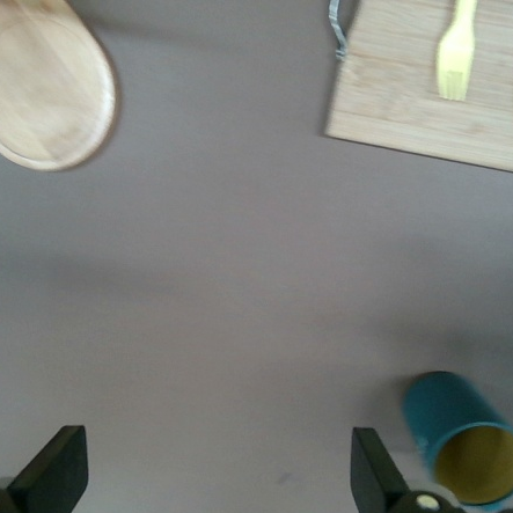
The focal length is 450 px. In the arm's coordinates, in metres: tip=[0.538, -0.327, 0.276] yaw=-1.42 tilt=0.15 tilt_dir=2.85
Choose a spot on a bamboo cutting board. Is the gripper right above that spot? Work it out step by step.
Bamboo cutting board: at (388, 104)
Going straight down, the gripper lands at: (255, 281)
Error right in the image ≈ 0.115 m
Error up in the image ≈ 0.158 m
Image right, in the arm's axes = (cos(yaw), sin(yaw)) = (cos(-1.42), sin(-1.42)) = (0.150, -0.989)
Image up, in the arm's axes = (-sin(yaw), cos(yaw)) = (0.989, 0.150)
Move = error right · image right + error up · image up = 0.115 · (0.150, -0.989) + 0.158 · (0.989, 0.150) = (0.174, -0.090) m
Target = tip + move = (0.538, -0.327) + (0.174, -0.090) = (0.712, -0.417) m
Distance to move = √(0.174² + (-0.090)²) = 0.196 m
Lined up (within 0.02 m)? 0.196 ≥ 0.02, so no
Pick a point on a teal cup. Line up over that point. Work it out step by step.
Teal cup: at (491, 471)
Going straight down, the gripper lands at: (255, 281)
Error right in the image ≈ 0.213 m
Error up in the image ≈ -0.159 m
Image right, in the arm's axes = (cos(yaw), sin(yaw)) = (cos(-1.42), sin(-1.42)) = (0.150, -0.989)
Image up, in the arm's axes = (-sin(yaw), cos(yaw)) = (0.989, 0.150)
Move = error right · image right + error up · image up = 0.213 · (0.150, -0.989) + (-0.159) · (0.989, 0.150) = (-0.125, -0.235) m
Target = tip + move = (0.538, -0.327) + (-0.125, -0.235) = (0.413, -0.562) m
Distance to move = √((-0.125)² + (-0.235)²) = 0.266 m
Lined up to begin with (within 0.02 m)? 0.266 ≥ 0.02, so no
